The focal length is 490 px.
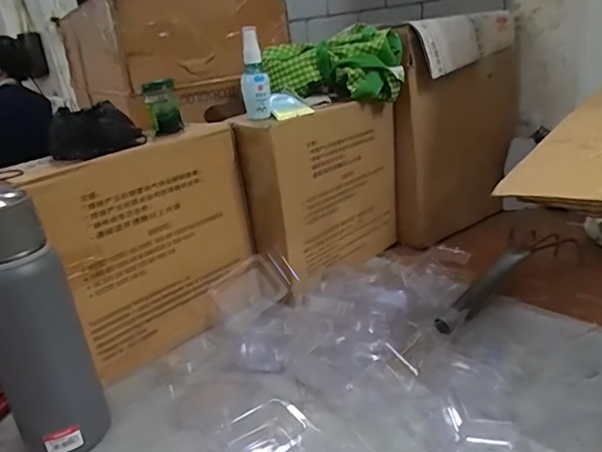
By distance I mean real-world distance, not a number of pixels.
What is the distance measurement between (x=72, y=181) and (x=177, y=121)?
17.9 cm

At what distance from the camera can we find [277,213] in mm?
700

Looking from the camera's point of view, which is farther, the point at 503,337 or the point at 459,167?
the point at 459,167

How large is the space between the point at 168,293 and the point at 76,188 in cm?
18.5

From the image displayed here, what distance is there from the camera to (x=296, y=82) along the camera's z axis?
2.594 feet

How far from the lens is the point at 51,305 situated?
0.48 m

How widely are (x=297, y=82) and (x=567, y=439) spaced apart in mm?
601

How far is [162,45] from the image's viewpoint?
32.14 inches

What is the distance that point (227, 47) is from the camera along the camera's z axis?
2.811ft

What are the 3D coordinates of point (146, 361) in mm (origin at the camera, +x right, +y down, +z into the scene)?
(-201, 176, 650)

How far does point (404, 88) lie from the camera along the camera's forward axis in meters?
0.80

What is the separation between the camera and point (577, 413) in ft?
1.61

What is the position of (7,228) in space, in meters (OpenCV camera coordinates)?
(-0.254, 0.002, 0.435)

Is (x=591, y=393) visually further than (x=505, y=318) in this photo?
No

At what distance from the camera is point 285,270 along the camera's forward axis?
72.3cm

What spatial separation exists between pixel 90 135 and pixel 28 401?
30.5 centimetres

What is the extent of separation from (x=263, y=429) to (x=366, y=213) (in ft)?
1.43

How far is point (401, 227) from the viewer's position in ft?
2.94

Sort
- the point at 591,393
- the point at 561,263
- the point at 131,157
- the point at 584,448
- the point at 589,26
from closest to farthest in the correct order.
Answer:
the point at 584,448 < the point at 591,393 < the point at 131,157 < the point at 561,263 < the point at 589,26

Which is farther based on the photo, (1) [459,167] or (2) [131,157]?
(1) [459,167]

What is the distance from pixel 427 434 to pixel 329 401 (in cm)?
10.7

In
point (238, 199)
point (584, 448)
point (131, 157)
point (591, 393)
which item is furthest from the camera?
point (238, 199)

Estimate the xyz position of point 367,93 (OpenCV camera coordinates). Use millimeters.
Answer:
(104, -207, 772)
